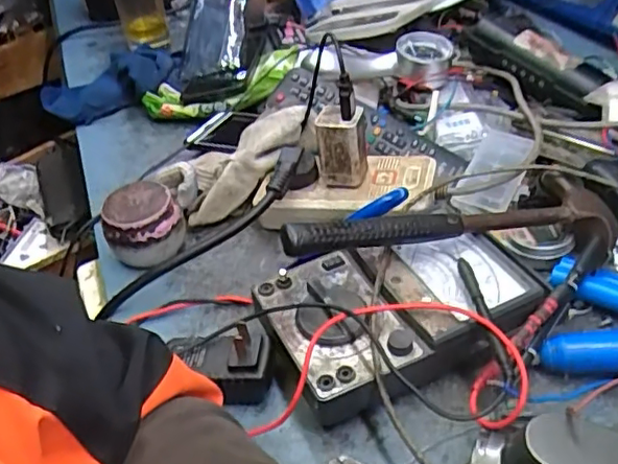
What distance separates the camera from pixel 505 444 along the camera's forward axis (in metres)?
0.332

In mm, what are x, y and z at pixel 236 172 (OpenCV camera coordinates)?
(-63, -51, 543)

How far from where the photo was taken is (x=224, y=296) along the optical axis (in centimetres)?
48.0

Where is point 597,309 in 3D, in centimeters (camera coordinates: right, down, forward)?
(20.6, 5.5, 43.7)

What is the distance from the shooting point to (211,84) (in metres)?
0.723

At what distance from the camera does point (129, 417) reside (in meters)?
0.271

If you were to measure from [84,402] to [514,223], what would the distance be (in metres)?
0.330

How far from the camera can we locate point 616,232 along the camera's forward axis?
0.443 m

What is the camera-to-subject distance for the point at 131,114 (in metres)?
0.727

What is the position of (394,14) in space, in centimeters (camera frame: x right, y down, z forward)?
(9.6, -24.5, 69.8)

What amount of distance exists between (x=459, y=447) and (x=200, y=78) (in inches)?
20.33

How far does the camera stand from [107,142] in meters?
0.689

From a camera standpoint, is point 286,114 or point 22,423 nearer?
point 22,423

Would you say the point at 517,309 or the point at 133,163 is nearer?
the point at 517,309

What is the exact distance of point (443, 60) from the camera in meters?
0.628

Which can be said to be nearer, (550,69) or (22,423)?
(22,423)

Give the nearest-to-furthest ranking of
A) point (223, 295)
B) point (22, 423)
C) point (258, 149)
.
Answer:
1. point (22, 423)
2. point (223, 295)
3. point (258, 149)

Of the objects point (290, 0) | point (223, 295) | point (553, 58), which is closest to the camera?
point (223, 295)

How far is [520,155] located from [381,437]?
0.892 ft

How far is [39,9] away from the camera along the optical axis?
4.167 feet

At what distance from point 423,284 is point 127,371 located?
0.663 feet

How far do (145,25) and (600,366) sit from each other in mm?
729

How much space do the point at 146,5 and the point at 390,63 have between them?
0.392 m
